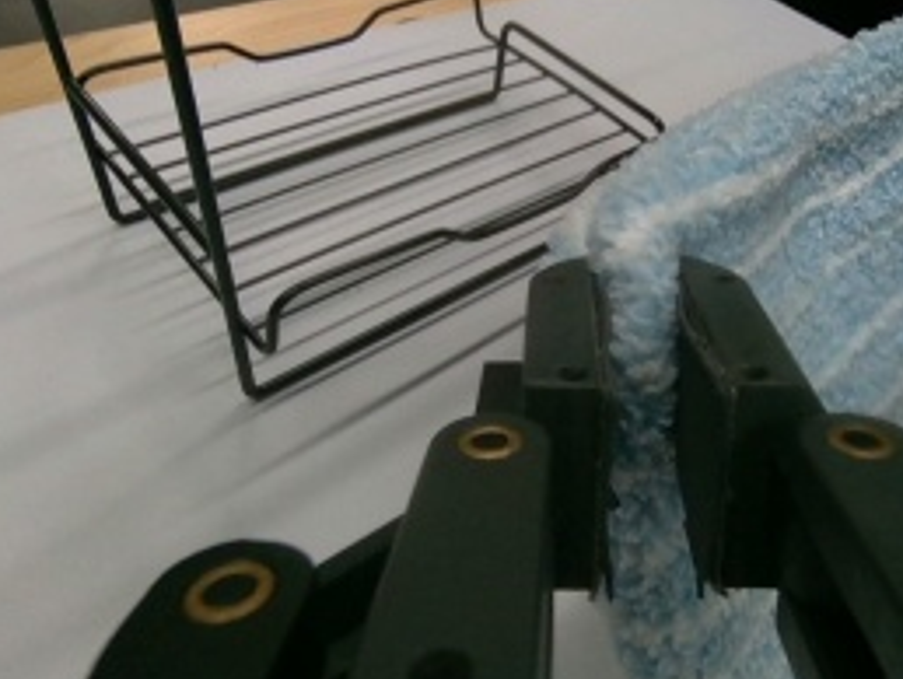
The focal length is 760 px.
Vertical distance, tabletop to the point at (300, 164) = 0.0 cm
